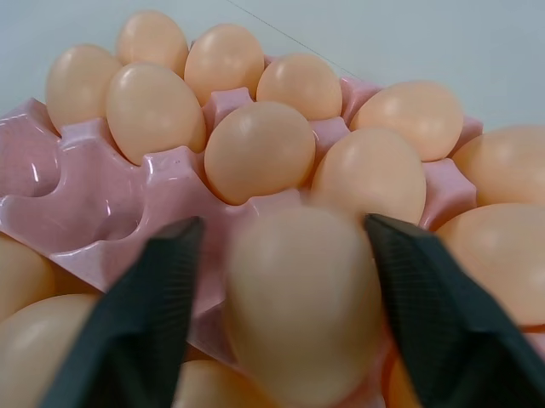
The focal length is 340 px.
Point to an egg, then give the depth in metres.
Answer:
[301,302], 0.073 metres

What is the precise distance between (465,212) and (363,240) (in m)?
0.04

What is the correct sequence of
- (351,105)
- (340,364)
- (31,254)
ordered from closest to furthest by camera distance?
(340,364), (31,254), (351,105)

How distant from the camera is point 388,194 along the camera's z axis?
0.10m

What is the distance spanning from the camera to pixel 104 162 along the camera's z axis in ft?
0.40

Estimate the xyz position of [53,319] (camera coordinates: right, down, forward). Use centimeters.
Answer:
(-5.5, 3.0, 8.6)

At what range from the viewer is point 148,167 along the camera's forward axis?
114 mm

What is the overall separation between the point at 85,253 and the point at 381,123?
0.11 metres

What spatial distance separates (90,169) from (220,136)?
0.05 m

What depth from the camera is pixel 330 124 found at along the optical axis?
130 mm

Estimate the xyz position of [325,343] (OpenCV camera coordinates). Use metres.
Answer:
(0.013, 0.030, 0.073)

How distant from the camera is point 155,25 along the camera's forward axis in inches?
6.08

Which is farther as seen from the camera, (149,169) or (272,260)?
(149,169)

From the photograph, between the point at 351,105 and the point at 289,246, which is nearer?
the point at 289,246

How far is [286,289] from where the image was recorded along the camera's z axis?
0.07 metres

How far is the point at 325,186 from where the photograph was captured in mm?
103

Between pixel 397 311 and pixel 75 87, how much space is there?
0.14 metres

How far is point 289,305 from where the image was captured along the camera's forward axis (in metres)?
0.07
